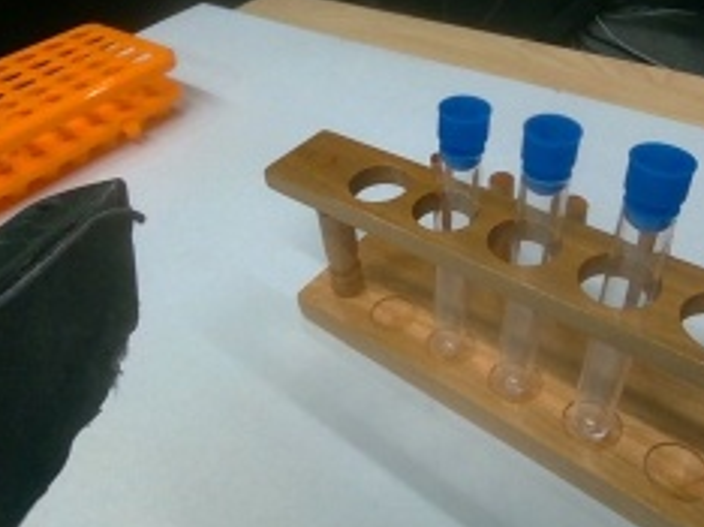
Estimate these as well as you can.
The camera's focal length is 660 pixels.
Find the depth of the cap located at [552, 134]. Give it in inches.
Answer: Approximately 7.1 in
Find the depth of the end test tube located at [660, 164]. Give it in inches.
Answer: Approximately 6.4 in
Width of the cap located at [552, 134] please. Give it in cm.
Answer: Approximately 1.5 cm
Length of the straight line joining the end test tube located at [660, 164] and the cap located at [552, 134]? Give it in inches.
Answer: Approximately 1.2 in
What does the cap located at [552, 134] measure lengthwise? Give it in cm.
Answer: Approximately 2.2 cm
